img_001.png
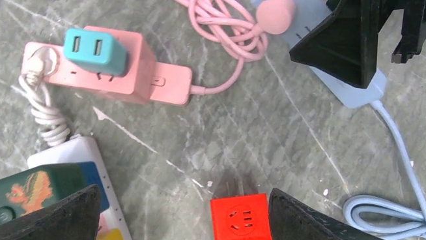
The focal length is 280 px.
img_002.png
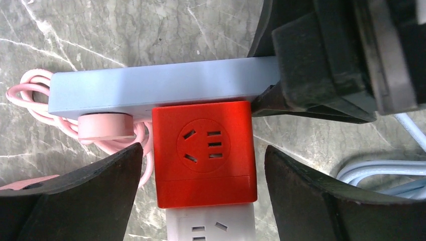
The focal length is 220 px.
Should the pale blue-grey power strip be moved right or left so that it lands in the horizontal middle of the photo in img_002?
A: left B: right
B
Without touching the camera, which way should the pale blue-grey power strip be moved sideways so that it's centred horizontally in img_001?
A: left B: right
A
